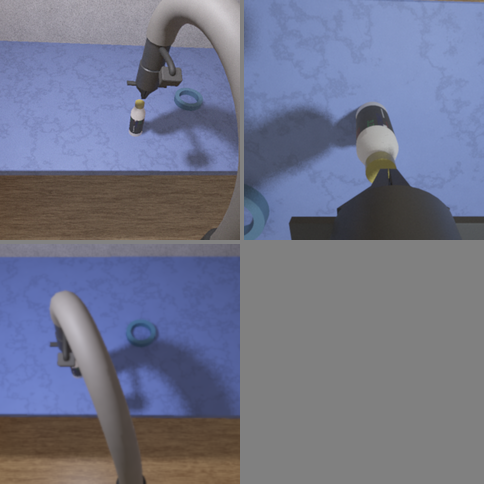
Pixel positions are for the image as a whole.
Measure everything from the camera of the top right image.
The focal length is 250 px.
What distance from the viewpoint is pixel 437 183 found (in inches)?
16.17

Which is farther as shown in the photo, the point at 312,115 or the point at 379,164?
the point at 312,115

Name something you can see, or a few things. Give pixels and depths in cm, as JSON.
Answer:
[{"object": "bottle", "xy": [375, 139], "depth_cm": 25.4}]

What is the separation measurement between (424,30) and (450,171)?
0.745 feet

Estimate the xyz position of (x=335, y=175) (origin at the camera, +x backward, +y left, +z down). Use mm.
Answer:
(-397, 45, 89)

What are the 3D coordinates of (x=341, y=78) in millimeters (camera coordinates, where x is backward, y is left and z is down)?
(-337, 31, -56)

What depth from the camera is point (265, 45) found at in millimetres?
317

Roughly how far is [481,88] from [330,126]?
0.735 ft

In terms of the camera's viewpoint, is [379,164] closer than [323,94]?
Yes

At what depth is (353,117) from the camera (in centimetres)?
35.9

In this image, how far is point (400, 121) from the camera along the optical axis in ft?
1.195

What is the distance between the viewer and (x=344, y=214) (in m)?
0.115

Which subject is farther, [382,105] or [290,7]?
[382,105]

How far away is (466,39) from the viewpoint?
32.2 cm

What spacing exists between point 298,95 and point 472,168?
297 mm

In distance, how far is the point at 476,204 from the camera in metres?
0.432

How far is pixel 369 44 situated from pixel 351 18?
0.037 meters

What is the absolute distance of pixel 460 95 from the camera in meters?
0.352
